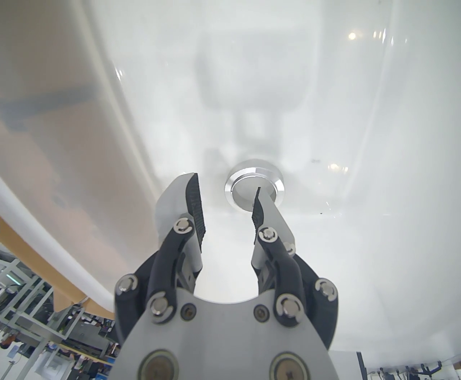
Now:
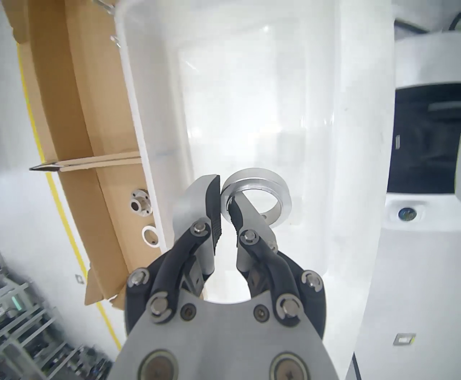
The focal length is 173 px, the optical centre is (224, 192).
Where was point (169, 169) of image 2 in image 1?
[65, 141]
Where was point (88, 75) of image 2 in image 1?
out of view
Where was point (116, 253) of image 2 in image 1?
hidden
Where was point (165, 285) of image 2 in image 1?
on the gripper
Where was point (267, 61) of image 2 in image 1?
out of view
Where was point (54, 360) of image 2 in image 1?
[68, 318]
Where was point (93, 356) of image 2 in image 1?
hidden
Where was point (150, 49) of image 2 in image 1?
out of view
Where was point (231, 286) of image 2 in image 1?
[227, 281]
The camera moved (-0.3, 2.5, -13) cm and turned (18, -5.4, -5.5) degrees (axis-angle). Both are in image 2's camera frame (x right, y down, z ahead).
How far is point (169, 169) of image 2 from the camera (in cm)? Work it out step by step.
Same point in image 1: (65, 141)
Lens distortion: too large to triangulate
Depth by eye ≈ 23.3 cm
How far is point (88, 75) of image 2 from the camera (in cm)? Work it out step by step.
Same point in image 1: out of view, so can't triangulate
Depth by eye ≈ 29.2 cm
